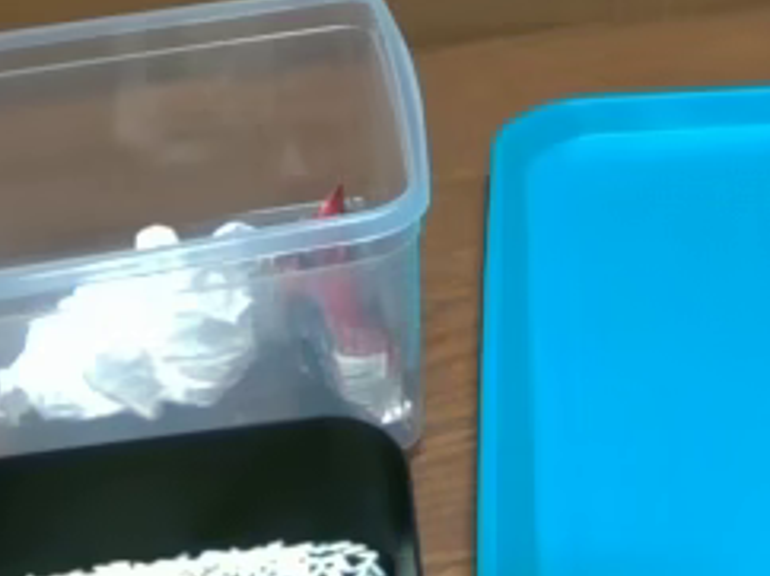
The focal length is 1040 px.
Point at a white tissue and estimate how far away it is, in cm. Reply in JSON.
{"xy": [141, 345], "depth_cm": 28.4}
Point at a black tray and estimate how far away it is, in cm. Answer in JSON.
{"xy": [58, 510], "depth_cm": 28.9}
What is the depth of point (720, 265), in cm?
39.5
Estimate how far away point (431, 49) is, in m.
0.617
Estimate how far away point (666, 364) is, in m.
0.353
